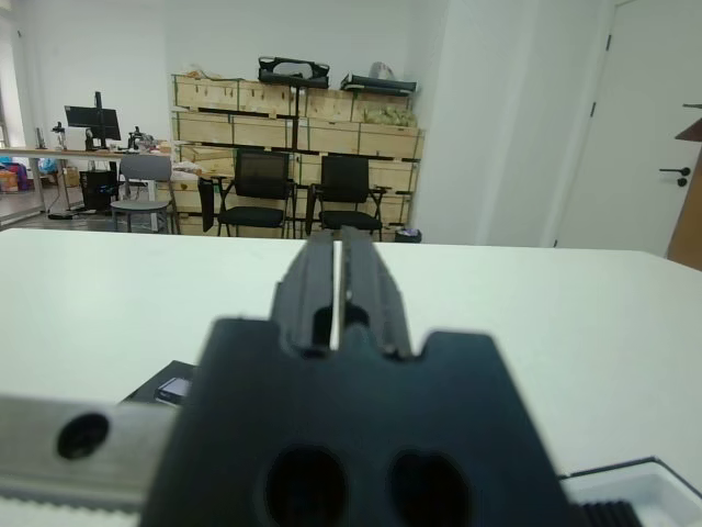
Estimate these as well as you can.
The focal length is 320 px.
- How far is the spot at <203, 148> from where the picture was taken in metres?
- 2.80 m
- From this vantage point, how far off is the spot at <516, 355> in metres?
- 0.33 m
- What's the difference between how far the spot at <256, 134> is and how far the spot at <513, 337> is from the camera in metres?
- 2.48 m
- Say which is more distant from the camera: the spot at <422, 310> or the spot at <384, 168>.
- the spot at <384, 168>
